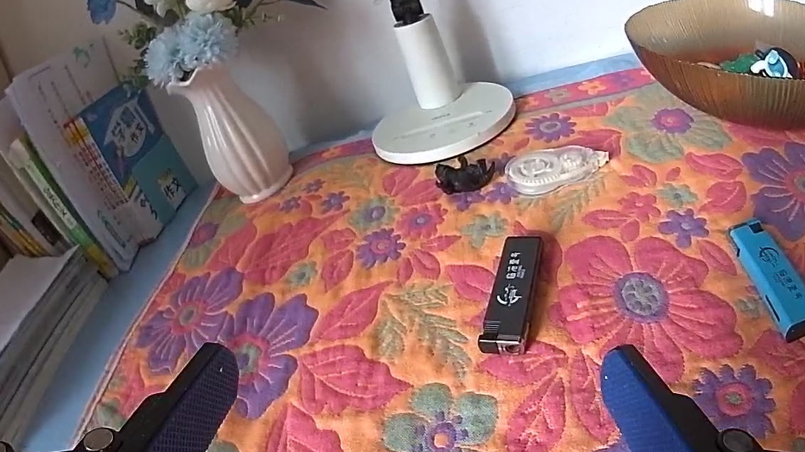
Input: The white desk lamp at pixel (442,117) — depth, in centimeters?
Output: 45.1 centimeters
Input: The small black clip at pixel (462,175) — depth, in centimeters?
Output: 34.6 centimeters
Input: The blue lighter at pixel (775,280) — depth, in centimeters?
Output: 16.6 centimeters
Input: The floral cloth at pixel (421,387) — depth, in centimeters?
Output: 21.8 centimeters
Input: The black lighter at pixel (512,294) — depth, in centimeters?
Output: 23.2 centimeters
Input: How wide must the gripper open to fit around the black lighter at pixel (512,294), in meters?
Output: 0.024 meters
